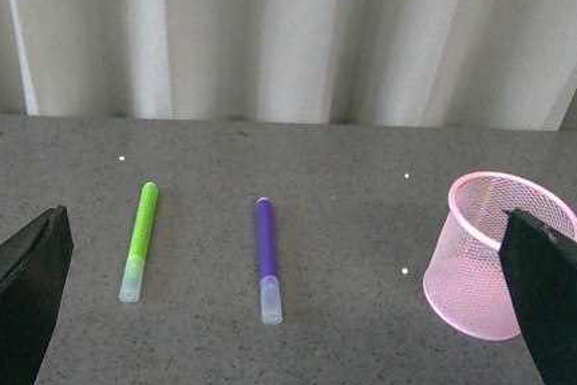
**What's the spacing between the jaw tips and the purple pen at pixel (267, 258)? (in centimeters) A rough figure will do. Answer in a sentence.**
The distance from the fingertips to the purple pen at pixel (267, 258) is 37 centimeters.

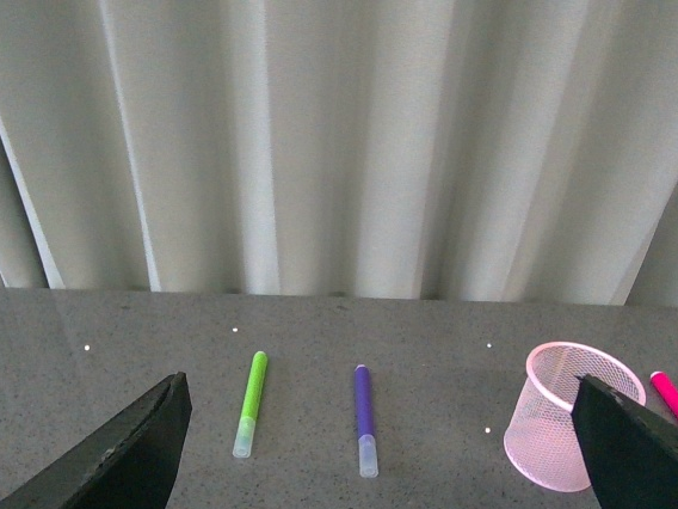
**What's the spacing between the jaw tips and the purple pen at pixel (364, 418)? (in centimeters) A rough figure will do. Answer in a sentence.**
The distance from the fingertips to the purple pen at pixel (364, 418) is 37 centimeters.

